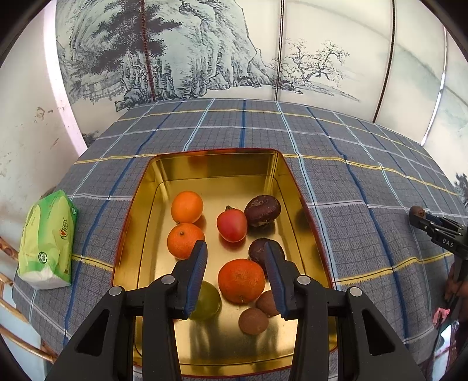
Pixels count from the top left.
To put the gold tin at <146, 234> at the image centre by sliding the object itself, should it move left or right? right
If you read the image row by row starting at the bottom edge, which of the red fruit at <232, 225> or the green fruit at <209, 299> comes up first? the green fruit
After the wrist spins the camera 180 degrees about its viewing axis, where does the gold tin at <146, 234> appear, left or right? right
